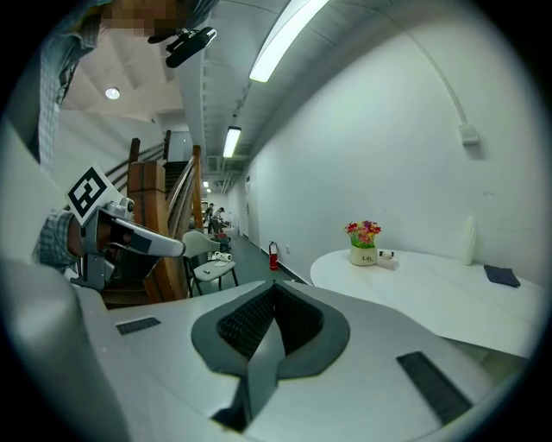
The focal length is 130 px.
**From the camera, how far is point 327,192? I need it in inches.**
42.2 inches

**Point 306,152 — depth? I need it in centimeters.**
124.0 centimeters

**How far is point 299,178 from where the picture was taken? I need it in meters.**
1.401 meters

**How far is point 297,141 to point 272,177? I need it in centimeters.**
76.6 centimeters

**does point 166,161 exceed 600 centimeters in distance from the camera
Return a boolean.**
false

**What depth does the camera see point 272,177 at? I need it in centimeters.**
202.2 centimeters

